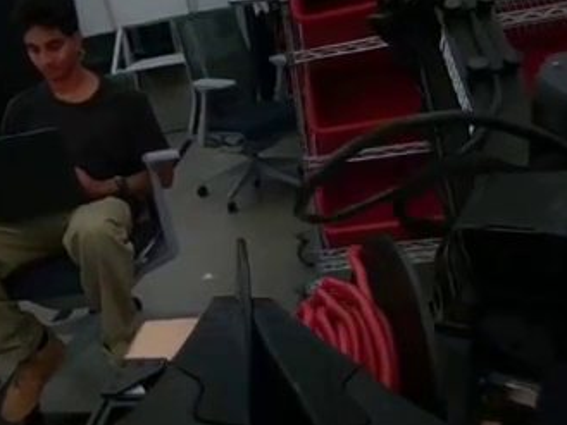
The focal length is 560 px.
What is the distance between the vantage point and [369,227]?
1762 mm

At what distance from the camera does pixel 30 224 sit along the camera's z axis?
1523mm

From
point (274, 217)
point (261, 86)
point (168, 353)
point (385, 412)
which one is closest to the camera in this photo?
point (385, 412)

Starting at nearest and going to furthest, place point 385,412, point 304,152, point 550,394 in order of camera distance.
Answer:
point 385,412 → point 550,394 → point 304,152

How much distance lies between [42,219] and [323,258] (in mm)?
906

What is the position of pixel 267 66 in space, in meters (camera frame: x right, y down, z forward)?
(-0.100, -0.852, 3.292)

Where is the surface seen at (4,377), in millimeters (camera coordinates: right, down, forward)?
(-1023, 609, 1906)

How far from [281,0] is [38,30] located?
741mm

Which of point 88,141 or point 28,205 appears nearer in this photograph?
point 28,205

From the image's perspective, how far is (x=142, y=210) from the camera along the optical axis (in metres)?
1.79

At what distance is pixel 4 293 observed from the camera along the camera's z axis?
4.992 ft

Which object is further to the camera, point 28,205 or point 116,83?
point 116,83

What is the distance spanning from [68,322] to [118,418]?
4.951 feet

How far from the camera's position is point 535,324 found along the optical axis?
24.1cm

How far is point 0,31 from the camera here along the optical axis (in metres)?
3.62

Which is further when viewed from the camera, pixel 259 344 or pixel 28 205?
pixel 28 205

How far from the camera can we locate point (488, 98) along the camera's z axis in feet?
1.33

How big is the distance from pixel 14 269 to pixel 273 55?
218.9 centimetres

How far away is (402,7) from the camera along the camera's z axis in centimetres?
48.2

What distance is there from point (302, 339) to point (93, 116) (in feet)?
5.71

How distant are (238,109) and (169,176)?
1377mm

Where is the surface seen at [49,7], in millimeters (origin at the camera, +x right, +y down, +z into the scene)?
(-713, -627, 1629)

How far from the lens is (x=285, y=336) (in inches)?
3.43
